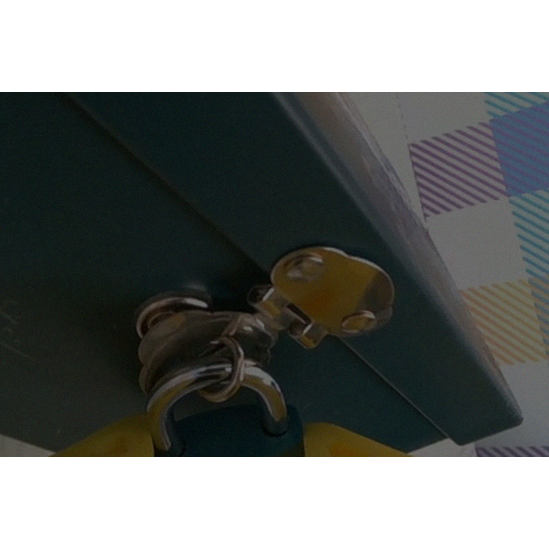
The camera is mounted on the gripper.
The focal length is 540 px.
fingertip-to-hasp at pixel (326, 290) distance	1.5 inches
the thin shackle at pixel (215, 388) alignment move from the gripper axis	0.1 inches left, 0.8 inches up
